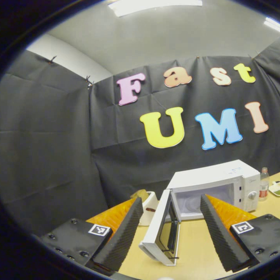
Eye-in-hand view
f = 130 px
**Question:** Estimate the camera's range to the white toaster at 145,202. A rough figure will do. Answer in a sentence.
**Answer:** The camera is separated from the white toaster at 145,202 by 605 millimetres.

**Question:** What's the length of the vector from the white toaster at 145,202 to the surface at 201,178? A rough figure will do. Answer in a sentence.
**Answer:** Taking depth into account, the white toaster at 145,202 and the surface at 201,178 are 335 millimetres apart.

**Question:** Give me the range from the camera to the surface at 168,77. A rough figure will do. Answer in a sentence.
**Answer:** The photo places the surface at 168,77 at a depth of 1070 millimetres.

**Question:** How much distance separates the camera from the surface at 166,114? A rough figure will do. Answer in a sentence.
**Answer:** Relative to the camera, the surface at 166,114 sits at a depth of 994 millimetres.

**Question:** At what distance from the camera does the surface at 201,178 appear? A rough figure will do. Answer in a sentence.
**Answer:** Measured from the camera, the surface at 201,178 is 518 millimetres away.

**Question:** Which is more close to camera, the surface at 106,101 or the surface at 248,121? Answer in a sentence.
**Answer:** In the depth comparison of the surface at 106,101 and the surface at 248,121, the closer one is the surface at 248,121.

